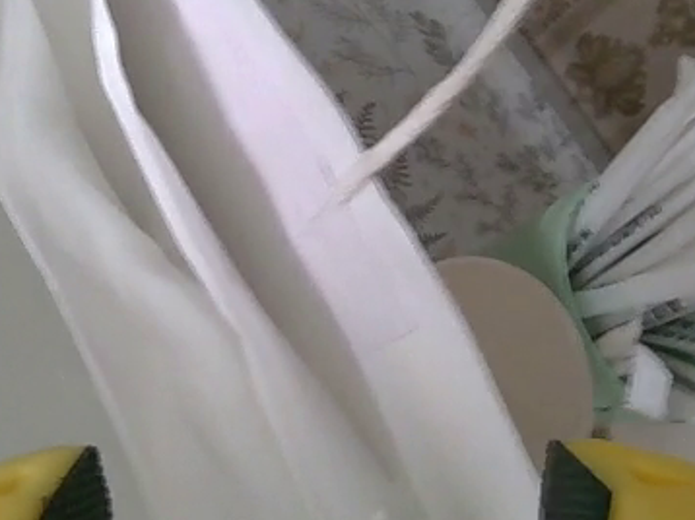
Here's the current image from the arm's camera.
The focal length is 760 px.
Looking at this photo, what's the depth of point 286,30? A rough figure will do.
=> 0.48 m
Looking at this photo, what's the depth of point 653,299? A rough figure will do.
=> 0.29 m
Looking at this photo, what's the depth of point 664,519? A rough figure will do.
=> 0.07 m
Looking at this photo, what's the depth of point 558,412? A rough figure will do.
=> 0.29 m
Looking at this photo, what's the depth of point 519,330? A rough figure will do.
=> 0.30 m
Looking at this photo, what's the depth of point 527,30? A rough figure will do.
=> 0.57 m
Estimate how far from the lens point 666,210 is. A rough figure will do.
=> 0.31 m
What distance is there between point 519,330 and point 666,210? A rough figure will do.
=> 0.08 m
